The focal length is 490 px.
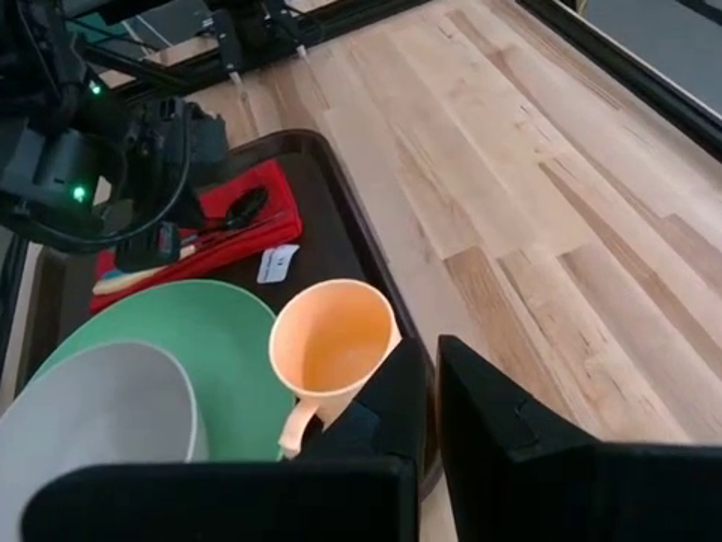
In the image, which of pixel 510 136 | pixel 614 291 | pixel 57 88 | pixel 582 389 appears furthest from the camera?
pixel 510 136

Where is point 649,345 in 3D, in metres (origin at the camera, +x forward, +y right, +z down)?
(0.359, 0.217, 0.056)

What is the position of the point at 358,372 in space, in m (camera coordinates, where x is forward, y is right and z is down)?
(0.388, -0.001, 0.080)

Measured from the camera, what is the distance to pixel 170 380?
386mm

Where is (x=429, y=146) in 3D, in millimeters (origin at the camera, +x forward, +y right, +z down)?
(549, 77, -140)

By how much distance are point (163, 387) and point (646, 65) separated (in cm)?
58.9

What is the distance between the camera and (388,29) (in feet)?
2.385

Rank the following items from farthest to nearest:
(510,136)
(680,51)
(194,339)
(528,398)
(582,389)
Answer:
1. (680,51)
2. (510,136)
3. (194,339)
4. (582,389)
5. (528,398)

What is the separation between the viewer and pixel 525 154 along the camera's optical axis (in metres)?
0.507

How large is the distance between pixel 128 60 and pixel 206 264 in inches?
15.41

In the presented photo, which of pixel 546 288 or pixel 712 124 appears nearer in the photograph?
pixel 546 288

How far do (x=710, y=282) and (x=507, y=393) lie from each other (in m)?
0.394

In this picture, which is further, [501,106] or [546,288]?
[501,106]

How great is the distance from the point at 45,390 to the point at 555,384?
0.406 metres

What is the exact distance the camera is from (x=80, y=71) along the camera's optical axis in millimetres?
324

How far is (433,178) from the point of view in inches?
20.38

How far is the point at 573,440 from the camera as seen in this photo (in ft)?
0.199

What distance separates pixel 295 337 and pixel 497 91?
406 mm

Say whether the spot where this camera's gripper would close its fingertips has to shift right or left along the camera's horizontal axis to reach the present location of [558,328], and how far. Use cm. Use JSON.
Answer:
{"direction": "right", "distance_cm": 14.3}

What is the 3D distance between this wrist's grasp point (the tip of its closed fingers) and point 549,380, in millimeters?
291

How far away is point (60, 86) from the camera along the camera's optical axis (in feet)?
1.019

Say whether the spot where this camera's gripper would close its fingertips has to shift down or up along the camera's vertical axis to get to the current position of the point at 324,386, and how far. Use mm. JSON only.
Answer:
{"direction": "down", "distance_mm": 72}

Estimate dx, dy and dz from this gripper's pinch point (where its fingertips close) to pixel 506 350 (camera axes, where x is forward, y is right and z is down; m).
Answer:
(0.277, 0.101, 0.044)

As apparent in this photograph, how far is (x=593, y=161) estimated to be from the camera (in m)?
0.478

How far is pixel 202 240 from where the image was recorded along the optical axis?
1.728 feet

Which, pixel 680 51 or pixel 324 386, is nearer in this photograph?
pixel 324 386

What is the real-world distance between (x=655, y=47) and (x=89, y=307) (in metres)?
2.217
